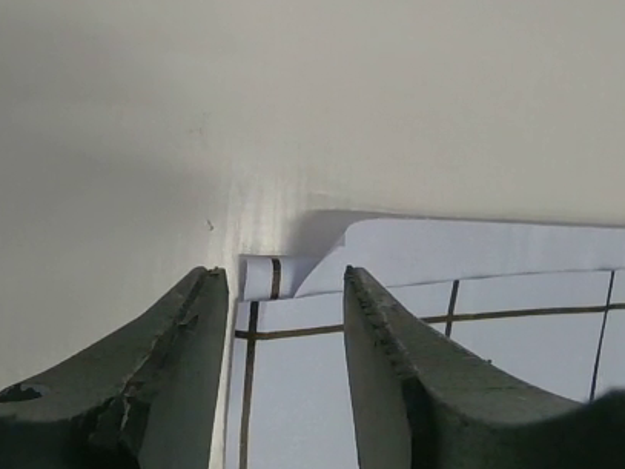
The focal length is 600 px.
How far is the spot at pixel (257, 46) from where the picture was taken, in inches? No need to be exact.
8 in

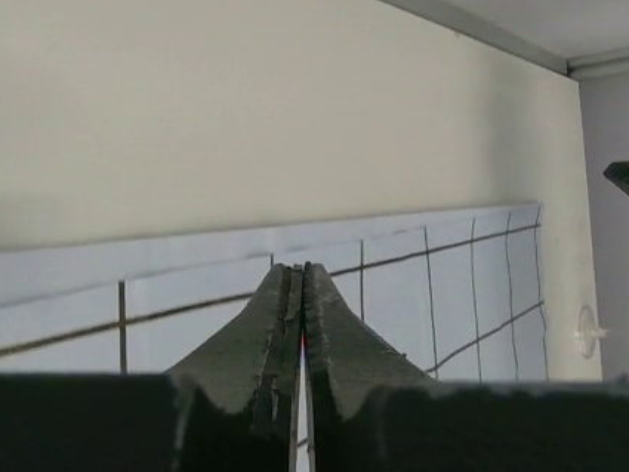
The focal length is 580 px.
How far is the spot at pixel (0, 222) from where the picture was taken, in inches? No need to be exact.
7 in

